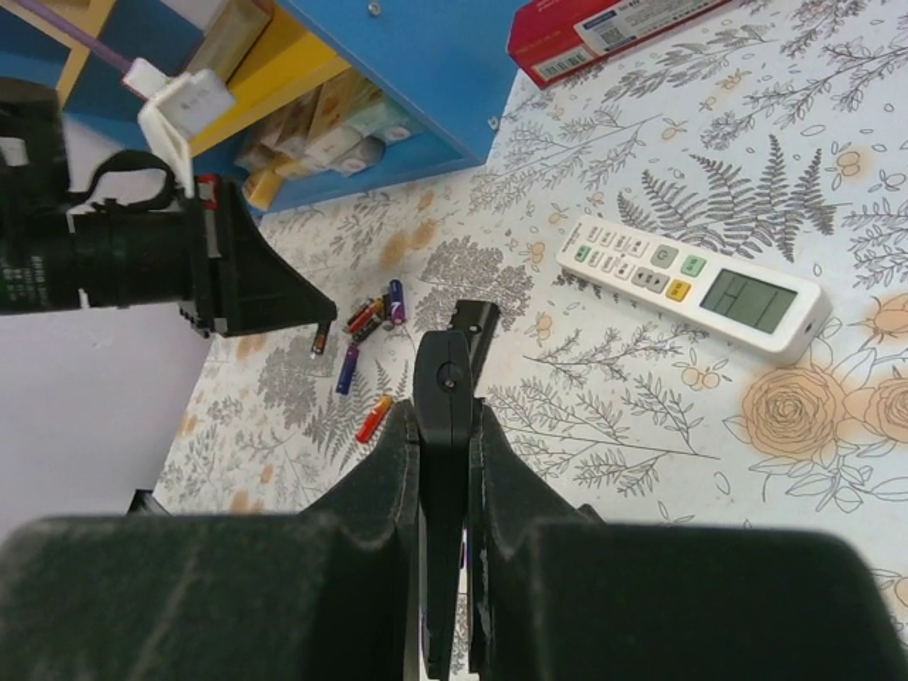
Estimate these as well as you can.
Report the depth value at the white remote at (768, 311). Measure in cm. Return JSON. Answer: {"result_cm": 24}
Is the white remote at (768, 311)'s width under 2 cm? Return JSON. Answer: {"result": false}
